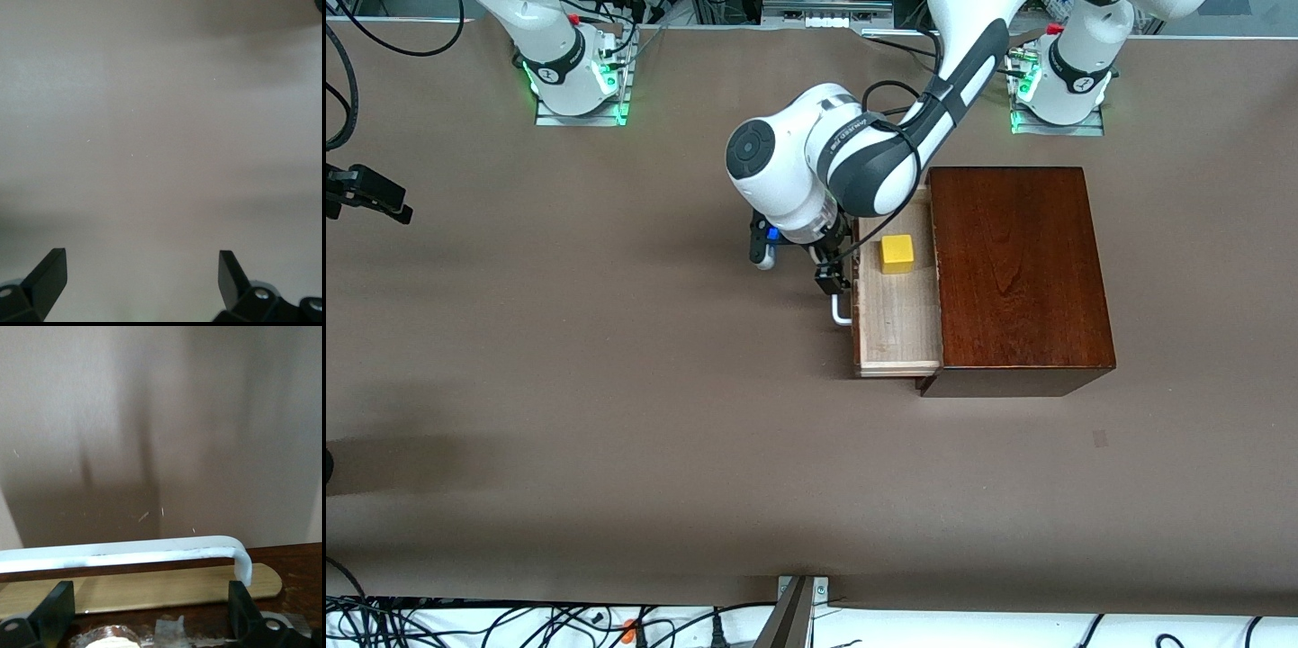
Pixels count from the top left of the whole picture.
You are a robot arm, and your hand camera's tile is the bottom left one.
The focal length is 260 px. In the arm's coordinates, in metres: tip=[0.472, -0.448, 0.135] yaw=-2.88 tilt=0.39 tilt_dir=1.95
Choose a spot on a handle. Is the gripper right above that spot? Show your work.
Handle: at (105, 555)
Spot straight below the gripper: (150, 587)
Offset right in the picture ≈ -0.024 m
Offset up in the picture ≈ 0.029 m
Picture right, in the arm's axes = (cos(yaw), sin(yaw)) = (cos(-2.88), sin(-2.88)) = (-0.966, -0.259)
Picture up, in the arm's axes = (-sin(yaw), cos(yaw)) = (0.259, -0.966)
Move = offset right × picture right + offset up × picture up = -0.024 × (-0.966, -0.259) + 0.029 × (0.259, -0.966) = (0.031, -0.022) m
New position = tip + move = (0.472, -0.448) + (0.031, -0.022) = (0.503, -0.470) m
Distance to move = √(0.031² + (-0.022)²) = 0.038 m
Lined up (within 0.02 m)? 0.038 ≥ 0.02, so no
